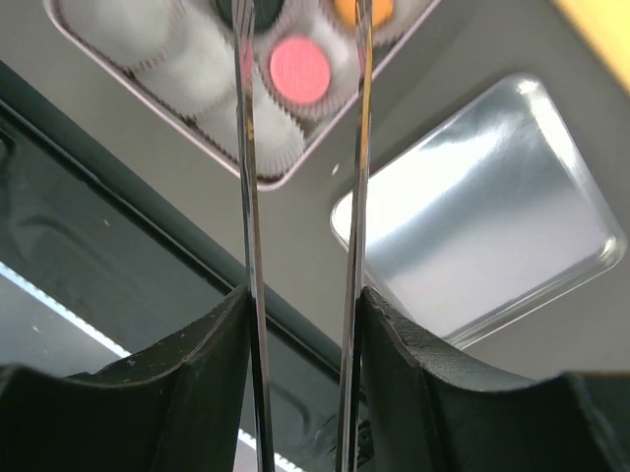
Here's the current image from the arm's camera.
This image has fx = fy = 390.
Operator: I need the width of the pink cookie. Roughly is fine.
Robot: Roughly 0.04 metres.
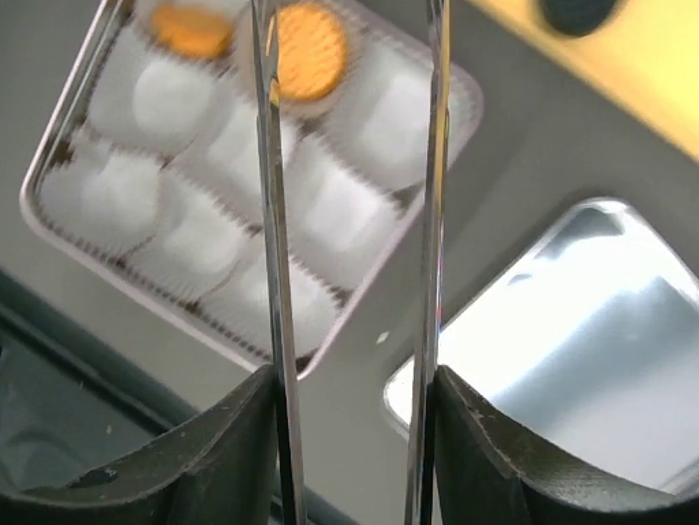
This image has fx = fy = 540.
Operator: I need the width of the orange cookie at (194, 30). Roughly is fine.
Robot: Roughly 0.04 metres.
